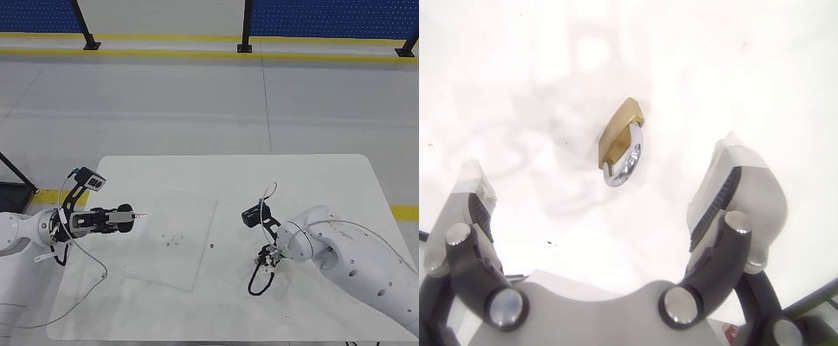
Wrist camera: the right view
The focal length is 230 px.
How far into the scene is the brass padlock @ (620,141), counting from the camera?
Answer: ~14.5 cm
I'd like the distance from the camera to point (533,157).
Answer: ~18.1 cm
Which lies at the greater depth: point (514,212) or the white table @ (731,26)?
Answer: point (514,212)
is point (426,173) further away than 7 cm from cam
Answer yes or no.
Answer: yes
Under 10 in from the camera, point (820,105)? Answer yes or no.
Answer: yes
